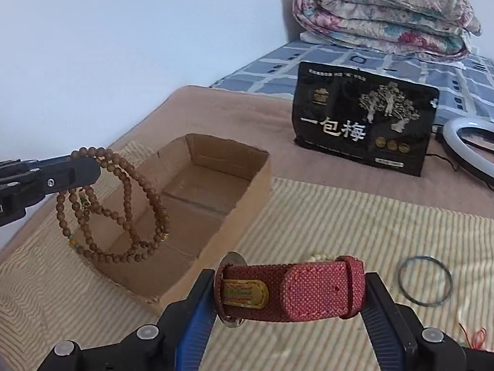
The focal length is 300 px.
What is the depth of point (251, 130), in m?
0.581
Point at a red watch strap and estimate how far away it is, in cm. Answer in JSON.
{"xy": [303, 292], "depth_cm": 8.9}
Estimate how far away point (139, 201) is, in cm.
40.2
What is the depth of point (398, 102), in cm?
41.8
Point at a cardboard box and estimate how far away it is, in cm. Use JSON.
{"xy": [212, 182], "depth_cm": 45.2}
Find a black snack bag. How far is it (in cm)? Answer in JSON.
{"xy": [371, 119], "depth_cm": 44.9}
